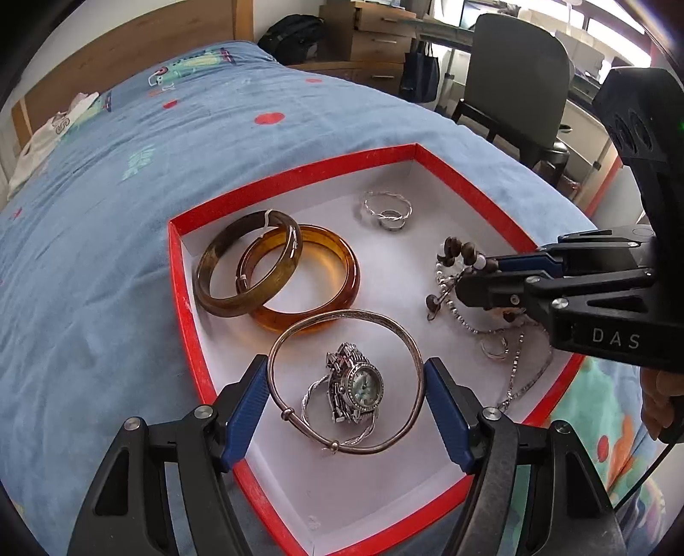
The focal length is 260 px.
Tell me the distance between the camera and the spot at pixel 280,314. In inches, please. 5.4
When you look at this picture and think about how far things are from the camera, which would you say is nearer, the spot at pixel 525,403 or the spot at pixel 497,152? spot at pixel 525,403
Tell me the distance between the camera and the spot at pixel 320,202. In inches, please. 7.8
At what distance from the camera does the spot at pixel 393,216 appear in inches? 7.7
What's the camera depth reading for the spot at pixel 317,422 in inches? 4.6
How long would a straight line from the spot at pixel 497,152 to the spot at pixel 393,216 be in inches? 10.4
